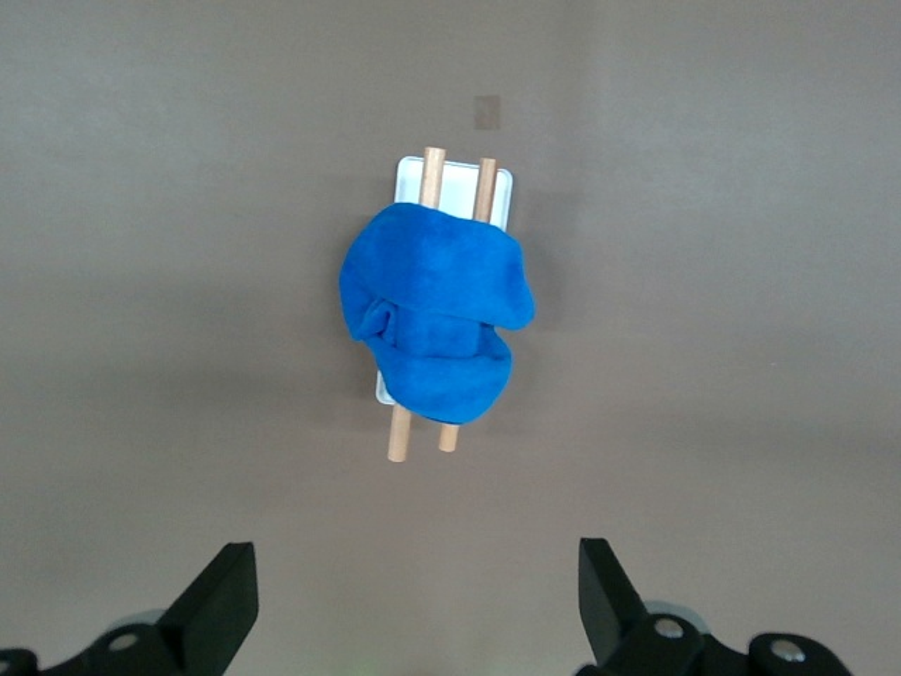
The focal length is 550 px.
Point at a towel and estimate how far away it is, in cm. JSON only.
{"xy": [430, 280], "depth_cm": 39.2}
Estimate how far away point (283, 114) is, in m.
0.491
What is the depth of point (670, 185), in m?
0.515
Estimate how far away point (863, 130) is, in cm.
50.8
